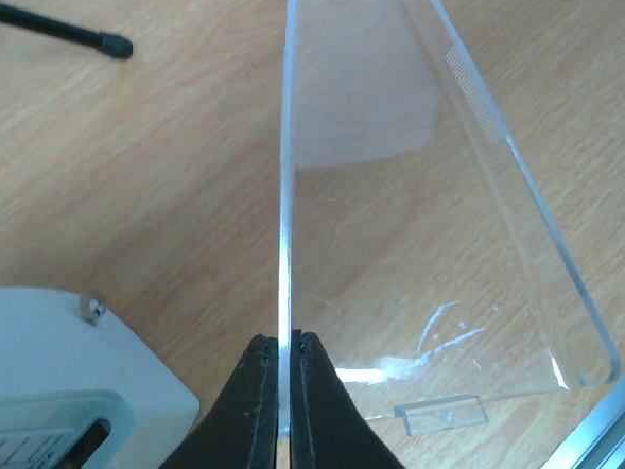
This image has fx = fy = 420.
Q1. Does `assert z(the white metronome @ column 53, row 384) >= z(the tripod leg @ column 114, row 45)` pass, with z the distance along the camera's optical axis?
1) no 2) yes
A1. 1

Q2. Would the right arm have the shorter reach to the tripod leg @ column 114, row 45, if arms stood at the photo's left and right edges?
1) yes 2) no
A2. 2

